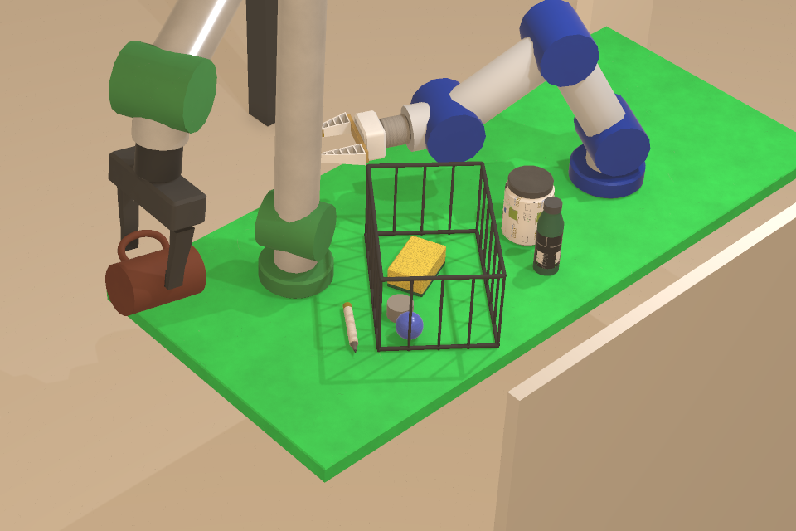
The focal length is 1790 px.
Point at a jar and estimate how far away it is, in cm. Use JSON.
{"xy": [525, 202], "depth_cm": 292.6}
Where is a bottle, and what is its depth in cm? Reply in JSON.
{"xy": [549, 238], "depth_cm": 288.2}
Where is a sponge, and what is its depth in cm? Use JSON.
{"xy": [417, 264], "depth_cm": 288.5}
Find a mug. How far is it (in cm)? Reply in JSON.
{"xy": [148, 277], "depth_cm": 229.4}
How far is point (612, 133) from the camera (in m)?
3.01
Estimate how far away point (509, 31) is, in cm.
518.7
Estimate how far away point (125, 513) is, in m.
3.73
